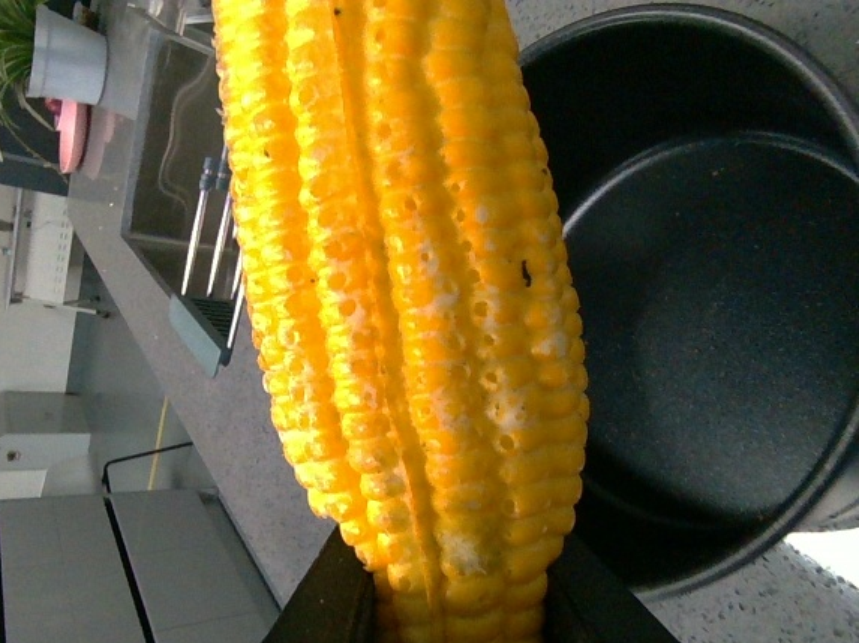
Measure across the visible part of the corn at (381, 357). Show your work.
Actual size ≈ 4.1 cm
Edges: (264, 373), (579, 331)
Size in the image = sqrt((579 - 264)^2 + (373 - 331)^2) = 318 px
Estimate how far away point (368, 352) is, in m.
0.07
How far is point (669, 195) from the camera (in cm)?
23.4
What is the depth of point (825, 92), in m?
0.12
